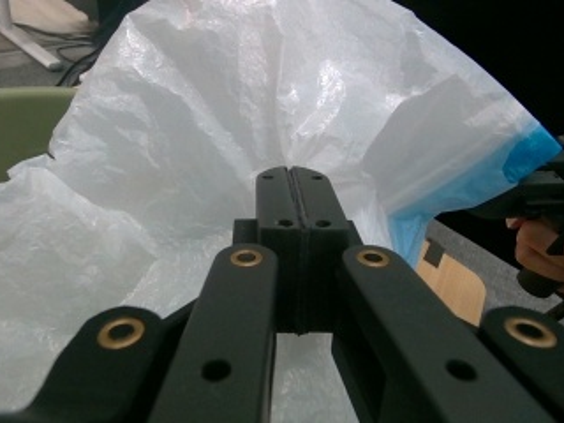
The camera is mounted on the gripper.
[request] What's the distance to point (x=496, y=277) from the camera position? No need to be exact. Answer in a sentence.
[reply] From the viewpoint of this photo, point (x=496, y=277) is 153 cm away.
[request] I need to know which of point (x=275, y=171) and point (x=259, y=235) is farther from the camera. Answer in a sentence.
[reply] Depth comparison of point (x=275, y=171) and point (x=259, y=235): the farther is point (x=275, y=171).
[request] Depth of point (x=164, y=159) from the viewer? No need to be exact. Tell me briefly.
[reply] Point (x=164, y=159) appears at a camera distance of 11 cm.
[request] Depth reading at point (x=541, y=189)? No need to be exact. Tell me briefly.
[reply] The depth of point (x=541, y=189) is 19 cm.
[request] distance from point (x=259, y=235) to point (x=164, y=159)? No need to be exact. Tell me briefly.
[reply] distance from point (x=259, y=235) to point (x=164, y=159) is roughly 5 cm
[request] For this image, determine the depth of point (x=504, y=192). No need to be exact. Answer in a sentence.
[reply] In this image, the depth of point (x=504, y=192) is roughly 19 cm.
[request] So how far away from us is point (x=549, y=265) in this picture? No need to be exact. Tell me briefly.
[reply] The depth at point (x=549, y=265) is 25 cm.
